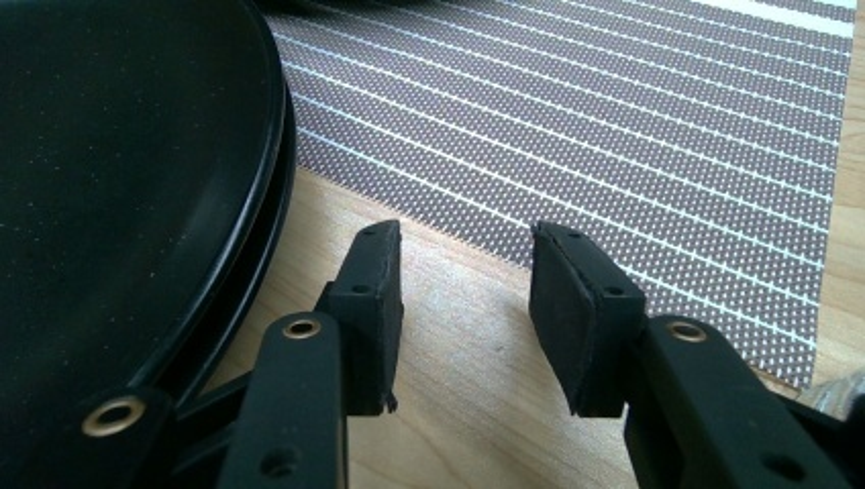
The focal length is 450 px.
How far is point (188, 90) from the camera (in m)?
0.124
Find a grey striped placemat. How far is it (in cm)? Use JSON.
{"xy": [629, 119], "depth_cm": 14.9}
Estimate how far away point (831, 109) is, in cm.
14.9
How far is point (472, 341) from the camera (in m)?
0.111
